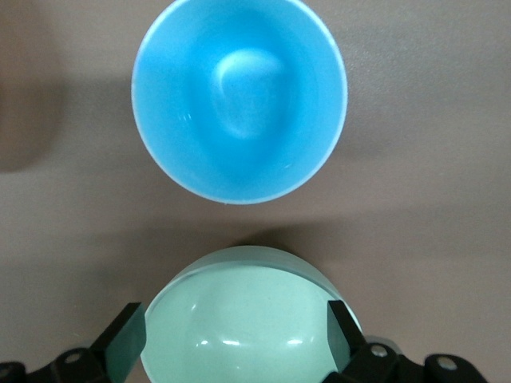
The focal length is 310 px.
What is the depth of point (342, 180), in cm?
20.1
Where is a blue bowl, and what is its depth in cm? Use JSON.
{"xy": [240, 88], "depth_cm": 18.4}
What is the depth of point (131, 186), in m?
0.21
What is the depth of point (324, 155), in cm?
11.0
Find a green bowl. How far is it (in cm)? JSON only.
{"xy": [240, 317], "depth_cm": 22.4}
